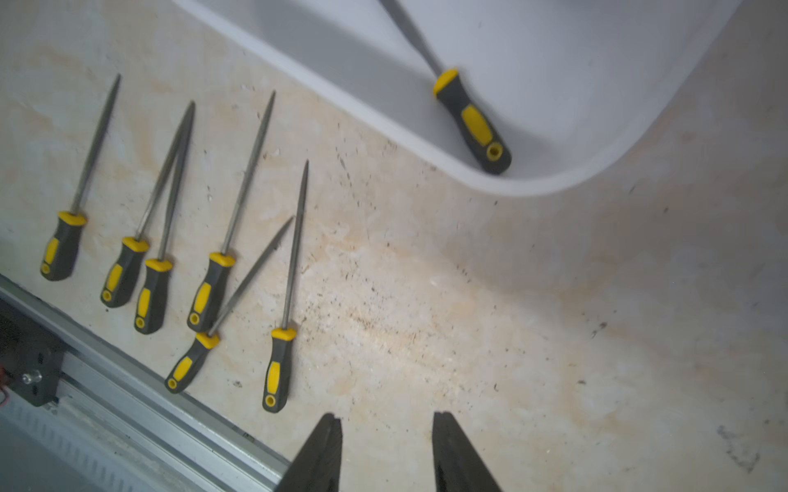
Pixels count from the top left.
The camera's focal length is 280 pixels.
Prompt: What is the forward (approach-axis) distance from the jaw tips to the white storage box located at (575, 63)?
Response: 11.1cm.

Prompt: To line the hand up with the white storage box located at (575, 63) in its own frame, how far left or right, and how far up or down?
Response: Right 9.7cm, then up 10.8cm.

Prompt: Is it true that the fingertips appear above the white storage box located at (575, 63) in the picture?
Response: No.

